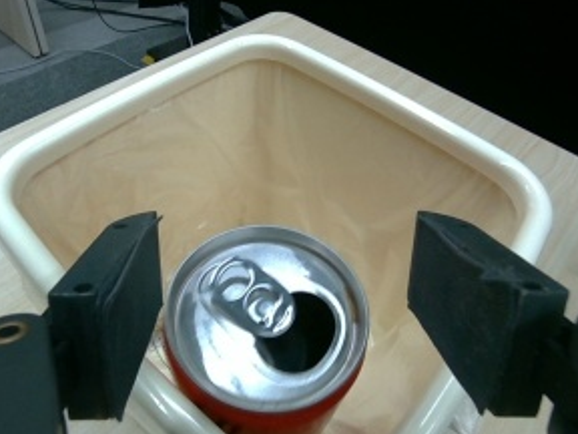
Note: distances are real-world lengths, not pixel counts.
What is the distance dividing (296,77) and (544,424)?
250 millimetres

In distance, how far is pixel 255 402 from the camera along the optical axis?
0.102 metres

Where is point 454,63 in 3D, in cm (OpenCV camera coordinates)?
(32.3, -30.2, 87.8)

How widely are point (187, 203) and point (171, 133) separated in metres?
0.053

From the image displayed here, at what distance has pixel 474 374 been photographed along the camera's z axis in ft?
0.264

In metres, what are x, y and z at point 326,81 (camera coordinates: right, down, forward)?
(0.017, -0.064, 0.207)

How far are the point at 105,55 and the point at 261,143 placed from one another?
151.6cm

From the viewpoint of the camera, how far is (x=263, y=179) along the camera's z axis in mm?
268

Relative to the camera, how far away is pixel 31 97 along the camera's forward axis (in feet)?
4.321

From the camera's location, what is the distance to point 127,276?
0.076 metres

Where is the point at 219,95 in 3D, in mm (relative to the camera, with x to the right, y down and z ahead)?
(-35, -60, 213)

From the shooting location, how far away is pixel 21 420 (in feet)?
0.156

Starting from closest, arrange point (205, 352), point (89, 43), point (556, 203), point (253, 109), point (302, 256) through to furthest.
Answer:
point (205, 352) → point (302, 256) → point (253, 109) → point (556, 203) → point (89, 43)

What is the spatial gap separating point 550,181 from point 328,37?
28.6 cm

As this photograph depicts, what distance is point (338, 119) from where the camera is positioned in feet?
0.707

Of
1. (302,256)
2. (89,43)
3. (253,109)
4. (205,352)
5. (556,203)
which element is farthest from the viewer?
(89,43)

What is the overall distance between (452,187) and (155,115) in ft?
0.442

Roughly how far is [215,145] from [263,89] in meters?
0.039

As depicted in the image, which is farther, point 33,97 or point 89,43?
point 89,43

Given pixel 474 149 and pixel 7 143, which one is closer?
pixel 474 149

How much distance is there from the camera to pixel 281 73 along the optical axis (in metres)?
0.219

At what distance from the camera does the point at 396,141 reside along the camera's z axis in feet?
0.664
